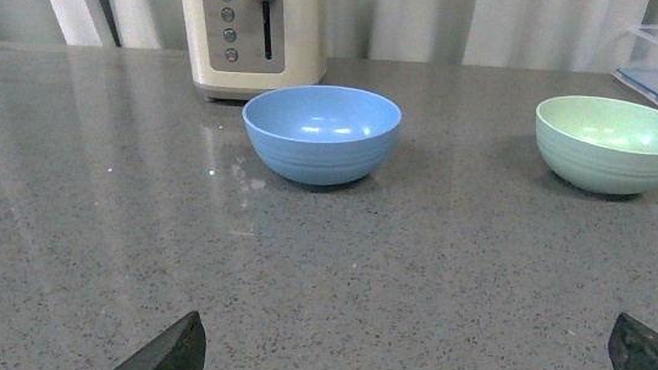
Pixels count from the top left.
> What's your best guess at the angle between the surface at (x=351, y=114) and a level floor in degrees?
Approximately 76 deg.
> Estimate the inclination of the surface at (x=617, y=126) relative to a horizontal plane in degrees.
Approximately 59 deg.
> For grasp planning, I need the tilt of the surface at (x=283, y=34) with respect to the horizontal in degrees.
Approximately 87 deg.
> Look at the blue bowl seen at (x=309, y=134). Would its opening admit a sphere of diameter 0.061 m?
Yep.
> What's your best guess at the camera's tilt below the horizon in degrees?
Approximately 27 deg.
